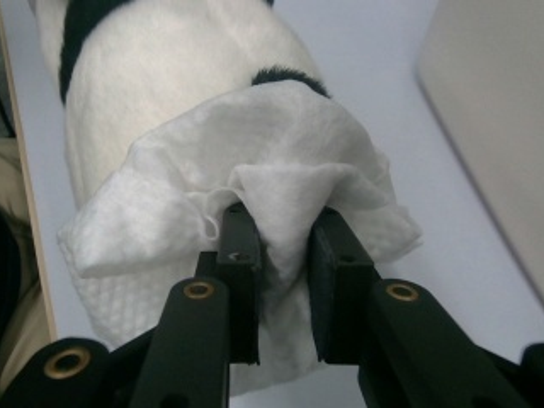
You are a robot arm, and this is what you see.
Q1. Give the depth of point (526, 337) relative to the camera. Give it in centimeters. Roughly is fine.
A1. 22 centimeters, roughly.

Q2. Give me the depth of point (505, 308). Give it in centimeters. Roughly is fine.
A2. I'd say 23 centimeters.

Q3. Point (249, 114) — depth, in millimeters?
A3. Somewhere near 93 millimeters.

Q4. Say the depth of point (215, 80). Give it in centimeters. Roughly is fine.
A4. Somewhere near 14 centimeters.

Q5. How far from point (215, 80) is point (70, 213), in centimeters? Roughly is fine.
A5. 18 centimeters

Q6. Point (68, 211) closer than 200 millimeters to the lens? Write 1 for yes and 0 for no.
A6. 0

